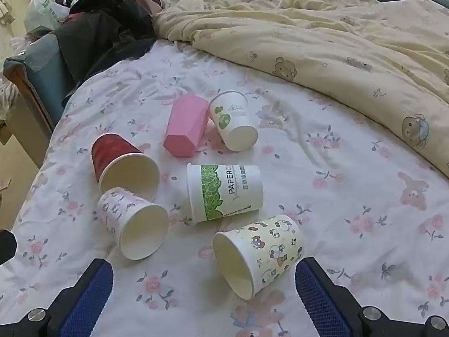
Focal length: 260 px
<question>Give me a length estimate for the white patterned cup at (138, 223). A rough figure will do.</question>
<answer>4 inches</answer>
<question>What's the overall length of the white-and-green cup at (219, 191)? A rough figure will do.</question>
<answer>3 inches</answer>
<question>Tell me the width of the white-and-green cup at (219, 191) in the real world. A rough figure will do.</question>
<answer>2 inches</answer>
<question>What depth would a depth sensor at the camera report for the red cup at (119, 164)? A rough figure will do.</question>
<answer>12 inches</answer>
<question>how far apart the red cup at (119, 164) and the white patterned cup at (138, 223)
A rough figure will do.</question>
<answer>3 inches</answer>
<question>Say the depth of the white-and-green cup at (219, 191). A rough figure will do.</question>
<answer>11 inches</answer>
